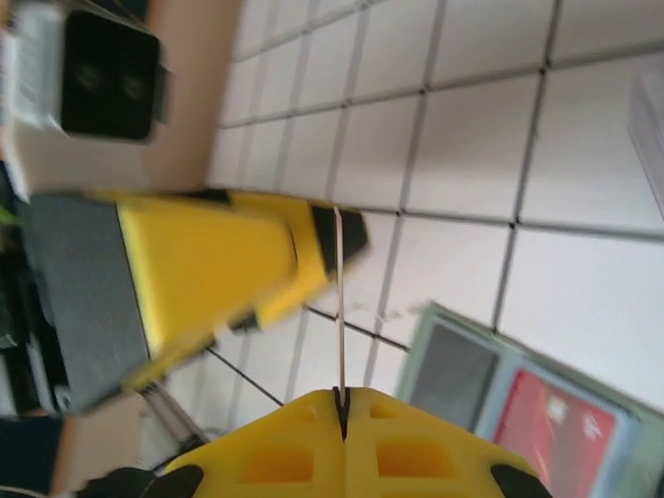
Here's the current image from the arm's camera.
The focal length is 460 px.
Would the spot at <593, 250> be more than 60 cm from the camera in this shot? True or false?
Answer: false
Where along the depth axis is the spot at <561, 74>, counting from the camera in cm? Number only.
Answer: 27.7
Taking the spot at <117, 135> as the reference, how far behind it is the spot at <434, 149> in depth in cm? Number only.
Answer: 17.8
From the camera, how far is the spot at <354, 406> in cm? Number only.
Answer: 8.0
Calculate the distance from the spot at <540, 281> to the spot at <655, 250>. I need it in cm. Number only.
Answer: 6.1
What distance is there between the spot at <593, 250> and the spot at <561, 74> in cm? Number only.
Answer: 11.1
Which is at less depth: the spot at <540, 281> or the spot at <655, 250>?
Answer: spot at <655, 250>
